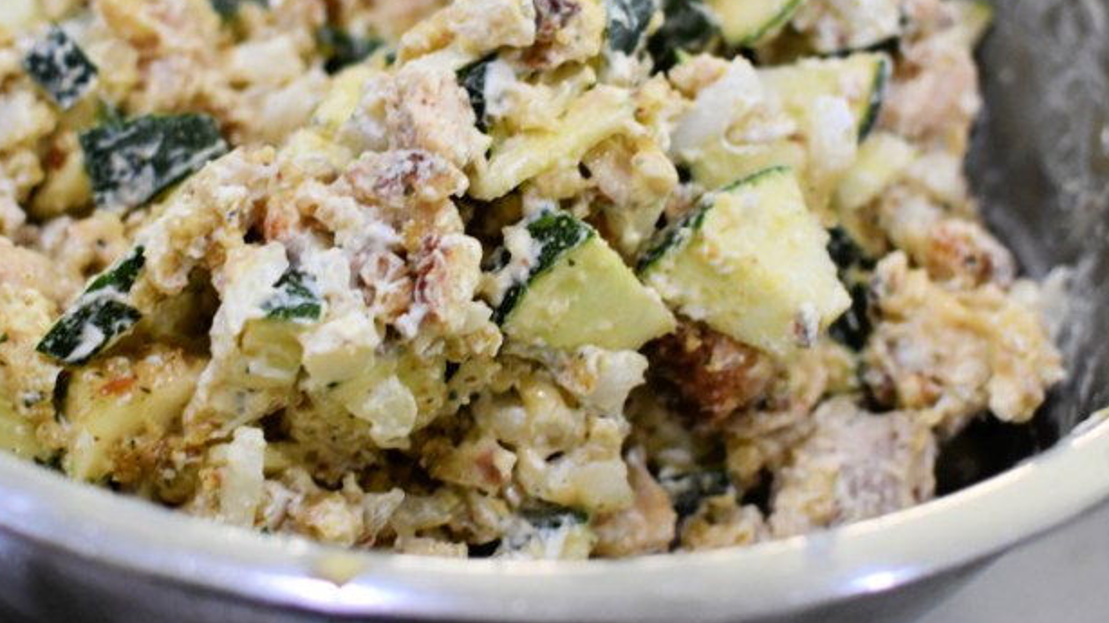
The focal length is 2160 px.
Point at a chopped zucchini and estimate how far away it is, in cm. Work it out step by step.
Location: (752, 264)
Opposite edges: (667, 235), (849, 302)
Apparent span = √((849 - 667)² + (302 - 235)²) = 194 px
Real span ≈ 2.7 cm
Depth = focal length × real span / apparent span = 2160 × 2.7 / 194 = 30.1 cm
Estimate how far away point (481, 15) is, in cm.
29.9
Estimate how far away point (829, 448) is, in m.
0.32
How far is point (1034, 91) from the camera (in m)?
0.38
